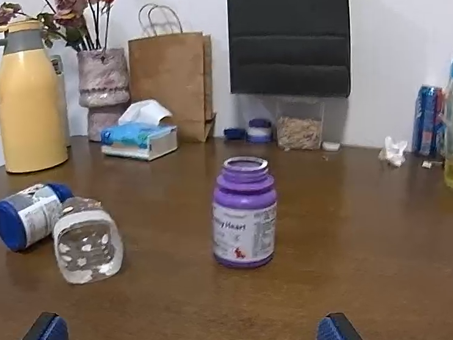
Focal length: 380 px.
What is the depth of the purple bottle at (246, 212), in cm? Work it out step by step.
Real size ≈ 6.0 cm
Opposite edges: (212, 212), (276, 212)
Size in pixels = 276 - 212 = 64 px
Distance from the camera = focal length × real size / size in pixels = 380 × 6.0 / 64 = 35.6 cm
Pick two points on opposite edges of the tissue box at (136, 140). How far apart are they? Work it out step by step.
Real size ≈ 16.1 cm
Opposite edges: (101, 137), (177, 145)
Size in pixels = √((177 - 101)² + (145 - 137)²) = 76 px
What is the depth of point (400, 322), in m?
0.27
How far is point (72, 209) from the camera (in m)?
0.36
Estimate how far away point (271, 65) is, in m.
0.71
